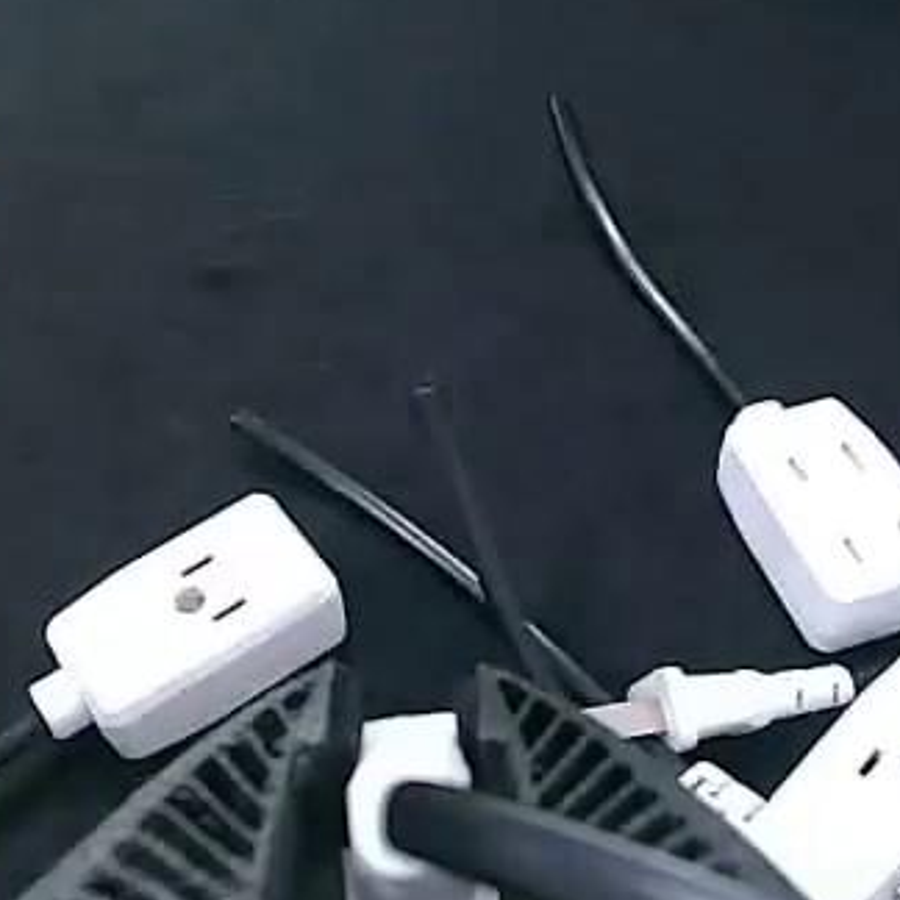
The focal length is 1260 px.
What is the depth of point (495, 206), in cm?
31.7
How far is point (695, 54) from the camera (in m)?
0.35
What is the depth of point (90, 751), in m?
0.23
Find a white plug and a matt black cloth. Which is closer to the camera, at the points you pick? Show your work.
White plug: pixel (223, 609), depth ≈ 22.5 cm
Matt black cloth: pixel (265, 181), depth ≈ 32.1 cm
Depths: 22.5 < 32.1
Closer: white plug
